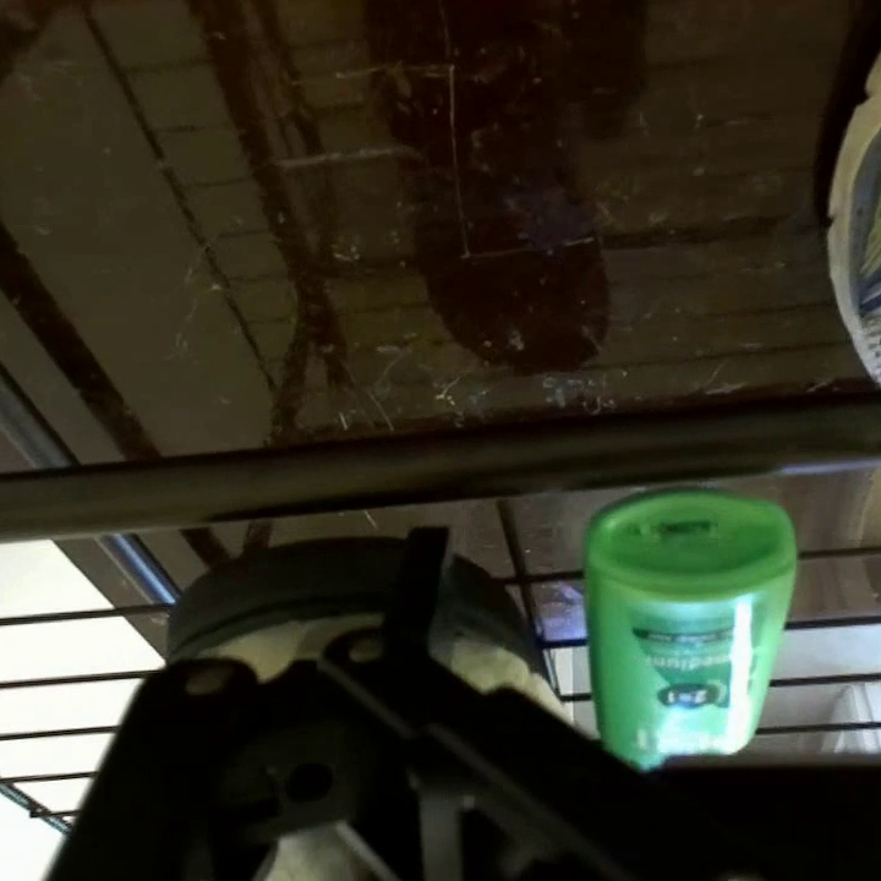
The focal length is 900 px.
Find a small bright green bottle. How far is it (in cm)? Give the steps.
Position in the image: (689, 635)
Edges: (587, 628), (783, 628)
Span in pixels = 783 - 587 = 196 px
Physical span ≈ 4.2 cm
Depth = focal length * physical span / span in pixels = 900 * 4.2 / 196 = 19.3 cm
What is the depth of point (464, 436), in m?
0.170
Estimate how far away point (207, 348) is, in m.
0.349
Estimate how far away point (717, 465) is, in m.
0.169
